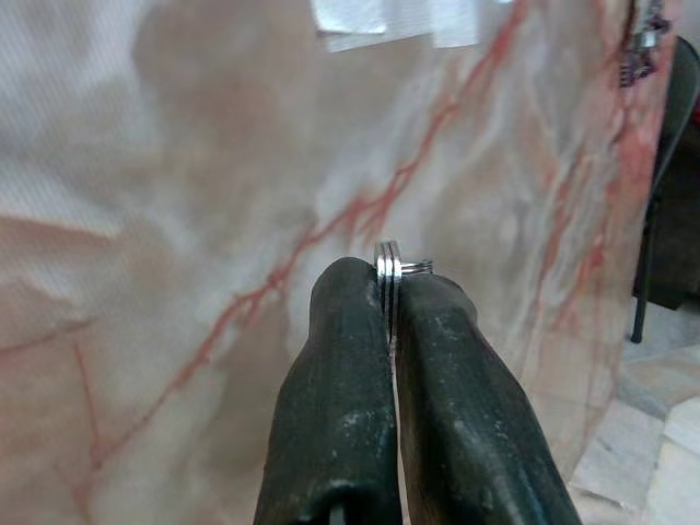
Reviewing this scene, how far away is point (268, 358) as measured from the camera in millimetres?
162

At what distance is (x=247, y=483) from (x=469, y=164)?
17.6 cm

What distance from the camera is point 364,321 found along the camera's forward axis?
0.073m

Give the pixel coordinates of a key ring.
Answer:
(398,263)

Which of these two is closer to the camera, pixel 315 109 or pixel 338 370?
pixel 338 370

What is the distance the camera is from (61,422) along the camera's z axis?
0.116 m

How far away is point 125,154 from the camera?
0.110m

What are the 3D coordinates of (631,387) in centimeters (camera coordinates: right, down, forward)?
(65.7, 30.3, 102.1)

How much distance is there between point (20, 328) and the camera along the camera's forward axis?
0.340ft

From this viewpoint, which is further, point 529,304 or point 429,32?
point 529,304

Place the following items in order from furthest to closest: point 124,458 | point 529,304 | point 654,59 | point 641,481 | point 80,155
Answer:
point 641,481 → point 654,59 → point 529,304 → point 124,458 → point 80,155

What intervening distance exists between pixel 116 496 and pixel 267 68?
0.445 feet

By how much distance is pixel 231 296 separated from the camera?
5.64 inches

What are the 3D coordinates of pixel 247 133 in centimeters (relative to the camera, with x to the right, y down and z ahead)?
(-3.1, -3.7, 13.2)

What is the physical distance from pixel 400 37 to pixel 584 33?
0.607 feet

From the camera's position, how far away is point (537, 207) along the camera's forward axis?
29.8cm

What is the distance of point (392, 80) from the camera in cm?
16.9

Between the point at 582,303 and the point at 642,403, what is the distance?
29.49 inches
